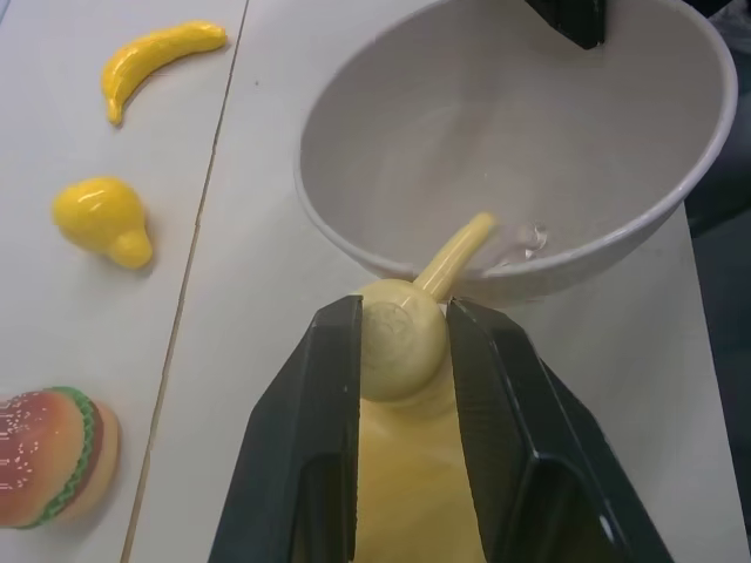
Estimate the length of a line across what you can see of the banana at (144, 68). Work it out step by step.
True span: about 11.5 cm
Opposite edges: (104, 98), (206, 22)
Apparent span = sqrt((206 - 104)^2 + (98 - 22)^2) = 127 px
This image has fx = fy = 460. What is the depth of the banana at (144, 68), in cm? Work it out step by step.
Distance = focal length * true span / apparent span = 460 * 11.5 / 127 = 41.7 cm
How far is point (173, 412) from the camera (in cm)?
28.6
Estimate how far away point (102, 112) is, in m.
0.430
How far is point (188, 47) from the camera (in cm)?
42.4
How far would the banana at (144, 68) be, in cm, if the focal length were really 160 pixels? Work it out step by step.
Distance = focal length * true span / apparent span = 160 * 11.5 / 127 = 14.5 cm
